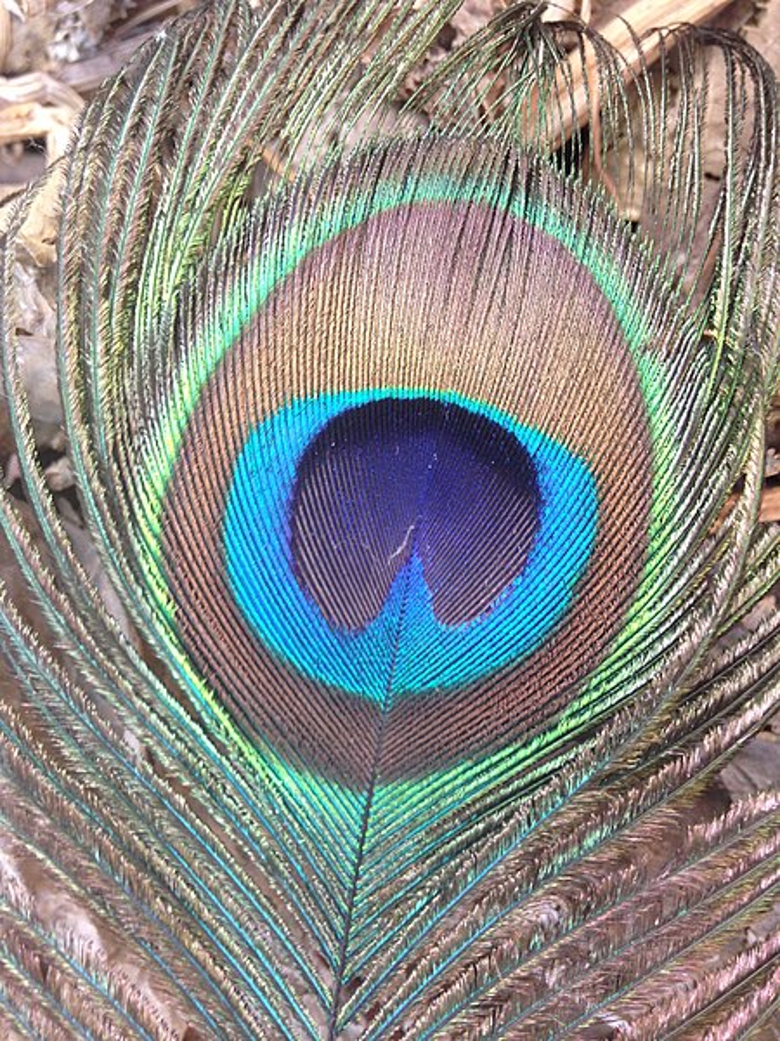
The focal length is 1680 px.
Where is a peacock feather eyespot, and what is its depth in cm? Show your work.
Position in the image: (409, 457)
Opposite edges: (347, 774), (461, 144)
Size in pixels = √((461 − 347)² + (774 − 144)²) = 640 px
True size ≈ 4.9 cm
Distance from the camera = focal length × true size ÷ size in pixels = 1680 × 4.9 ÷ 640 = 12.9 cm
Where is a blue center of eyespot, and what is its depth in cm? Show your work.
Position in the image: (404, 540)
Opposite edges: (224, 540), (591, 540)
Size in pixels = 591 − 224 = 367 px
True size ≈ 2.8 cm
Distance from the camera = focal length × true size ÷ size in pixels = 1680 × 2.8 ÷ 367 = 12.8 cm
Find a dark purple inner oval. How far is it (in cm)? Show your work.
Position in the image: (411, 509)
Opposite edges: (290, 531), (538, 484)
Size in pixels = √((538 − 290)² + (531 − 484)²) = 252 px
True size ≈ 1.9 cm
Distance from the camera = focal length × true size ÷ size in pixels = 1680 × 1.9 ÷ 252 = 12.7 cm
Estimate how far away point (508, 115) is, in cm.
13.7
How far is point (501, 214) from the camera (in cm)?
13.3
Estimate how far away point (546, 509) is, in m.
0.13
